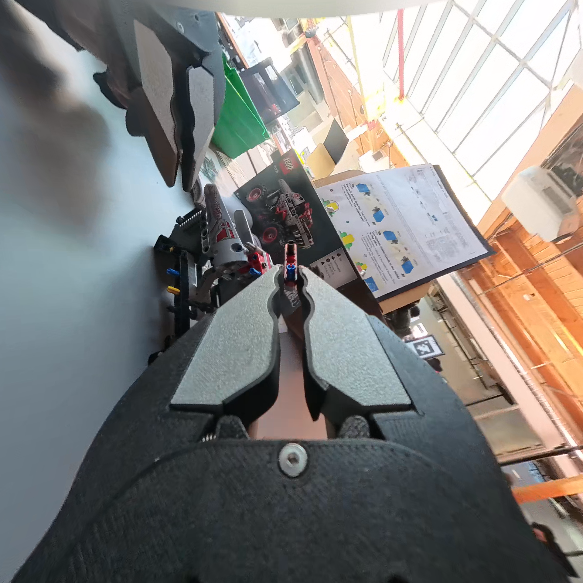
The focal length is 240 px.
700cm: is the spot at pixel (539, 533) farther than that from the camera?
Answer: no
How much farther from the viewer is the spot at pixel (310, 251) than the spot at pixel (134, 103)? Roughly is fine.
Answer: 22cm
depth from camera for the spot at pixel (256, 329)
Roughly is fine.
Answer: 9cm
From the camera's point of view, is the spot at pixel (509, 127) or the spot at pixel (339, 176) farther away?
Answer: the spot at pixel (509, 127)
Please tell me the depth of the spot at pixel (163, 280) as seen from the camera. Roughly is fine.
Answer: 22cm
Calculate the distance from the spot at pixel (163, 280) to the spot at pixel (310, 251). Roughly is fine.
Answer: 24cm
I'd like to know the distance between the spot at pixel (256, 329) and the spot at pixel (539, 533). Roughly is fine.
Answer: 513cm
